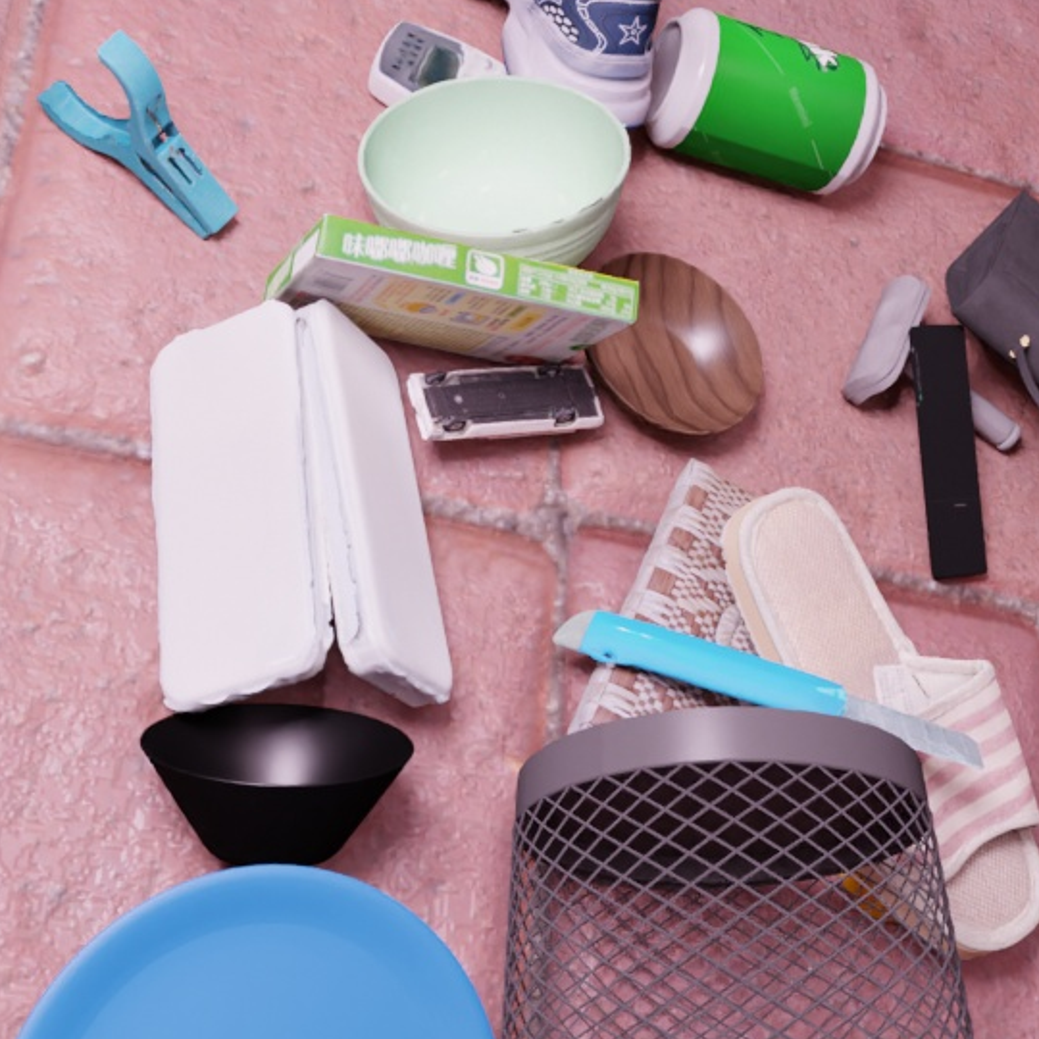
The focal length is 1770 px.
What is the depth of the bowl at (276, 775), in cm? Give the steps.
Edges: (139, 745), (413, 745)
True size parallel to the image plane: about 12.5 cm
Size in the image = 413 - 139 = 274 px
Distance from the camera = focal length * true size / size in the image = 1770 * 12.5 / 274 = 80.7 cm
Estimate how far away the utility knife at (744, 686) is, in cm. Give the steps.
Edges: (562, 623), (974, 743)
True size parallel to the image plane: about 21.4 cm
Size in the image = sqrt((974 - 562)^2 + (743 - 623)^2) = 429 px
Distance from the camera = focal length * true size / size in the image = 1770 * 21.4 / 429 = 88.3 cm
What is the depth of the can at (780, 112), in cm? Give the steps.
Edges: (653, 68), (881, 140)
True size parallel to the image plane: about 15.0 cm
Size in the image = sqrt((881 - 653)^2 + (140 - 68)^2) = 239 px
Distance from the camera = focal length * true size / size in the image = 1770 * 15.0 / 239 = 111.1 cm
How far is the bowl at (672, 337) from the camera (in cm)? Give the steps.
Edges: (675, 258), (675, 434)
True size parallel to the image plane: about 10.2 cm
Size in the image = 434 - 258 = 176 px
Distance from the camera = focal length * true size / size in the image = 1770 * 10.2 / 176 = 102.6 cm
